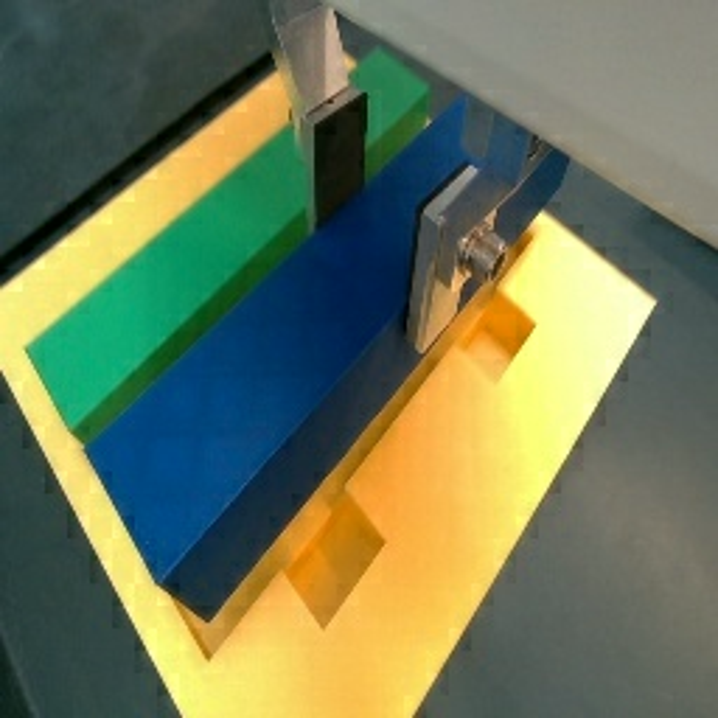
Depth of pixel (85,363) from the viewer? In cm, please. about 16.5cm
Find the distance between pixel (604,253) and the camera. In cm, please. about 28.4cm
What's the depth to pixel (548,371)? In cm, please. about 19.2cm
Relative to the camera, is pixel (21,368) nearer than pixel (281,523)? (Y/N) N
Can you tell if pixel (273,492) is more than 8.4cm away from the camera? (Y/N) Y
